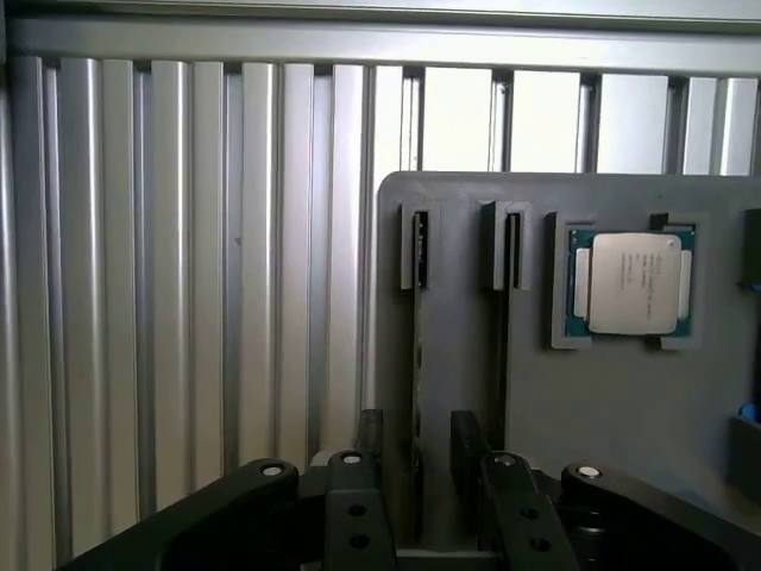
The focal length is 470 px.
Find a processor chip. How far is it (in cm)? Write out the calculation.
Location: (635, 267)
Edges: (635, 233), (635, 334)
Apparent span = 334 − 233 = 101 px
Actual span ≈ 4.2 cm
Distance = focal length × actual span / apparent span = 470 × 4.2 / 101 = 19.5 cm
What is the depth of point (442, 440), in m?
0.210
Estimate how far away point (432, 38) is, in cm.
20.6
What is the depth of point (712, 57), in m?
0.207
